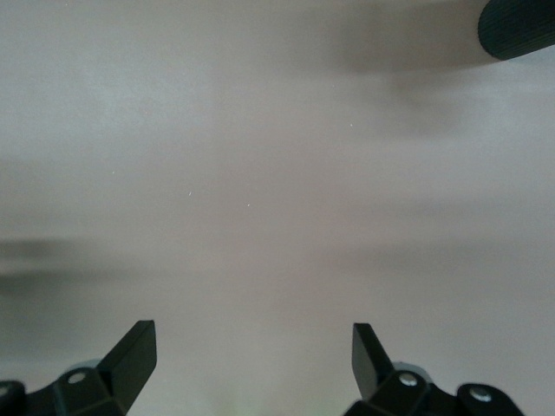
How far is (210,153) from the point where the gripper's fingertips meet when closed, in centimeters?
42.0

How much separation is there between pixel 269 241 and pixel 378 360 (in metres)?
0.461

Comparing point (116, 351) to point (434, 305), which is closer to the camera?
point (116, 351)

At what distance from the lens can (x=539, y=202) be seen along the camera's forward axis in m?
0.551

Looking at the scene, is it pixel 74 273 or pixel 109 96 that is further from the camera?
pixel 74 273

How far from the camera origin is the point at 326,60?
0.509 meters

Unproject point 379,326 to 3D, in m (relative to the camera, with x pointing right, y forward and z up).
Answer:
(0.181, 0.606, -0.212)

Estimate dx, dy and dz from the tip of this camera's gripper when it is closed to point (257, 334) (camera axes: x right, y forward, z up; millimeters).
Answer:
(-30, 450, -169)

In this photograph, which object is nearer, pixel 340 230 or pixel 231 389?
pixel 340 230

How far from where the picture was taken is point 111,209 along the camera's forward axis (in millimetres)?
565

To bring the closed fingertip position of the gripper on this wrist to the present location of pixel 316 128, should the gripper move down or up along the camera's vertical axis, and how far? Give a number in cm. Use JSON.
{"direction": "up", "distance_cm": 18.8}

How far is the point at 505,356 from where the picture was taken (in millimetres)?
614

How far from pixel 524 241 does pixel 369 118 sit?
0.341 m

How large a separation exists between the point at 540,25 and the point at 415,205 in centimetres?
27.9

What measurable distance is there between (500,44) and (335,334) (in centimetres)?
52.5

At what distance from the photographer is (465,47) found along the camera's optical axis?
502 mm

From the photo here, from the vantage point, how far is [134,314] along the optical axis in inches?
23.93

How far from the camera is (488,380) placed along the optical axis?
2.053ft

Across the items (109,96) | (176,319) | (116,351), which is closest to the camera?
(116,351)

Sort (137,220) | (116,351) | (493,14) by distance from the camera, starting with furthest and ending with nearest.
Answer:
1. (137,220)
2. (493,14)
3. (116,351)

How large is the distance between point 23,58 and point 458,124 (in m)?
0.685

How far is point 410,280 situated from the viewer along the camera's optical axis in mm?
585

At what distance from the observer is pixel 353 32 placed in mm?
500

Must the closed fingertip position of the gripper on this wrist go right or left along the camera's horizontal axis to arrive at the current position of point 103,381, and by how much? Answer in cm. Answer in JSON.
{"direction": "left", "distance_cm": 4.8}

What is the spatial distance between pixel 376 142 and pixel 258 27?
9.93 inches

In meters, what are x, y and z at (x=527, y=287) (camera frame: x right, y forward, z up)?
(0.436, 0.584, -0.137)

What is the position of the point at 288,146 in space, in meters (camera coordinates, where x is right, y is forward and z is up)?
(0.014, 0.539, 0.100)
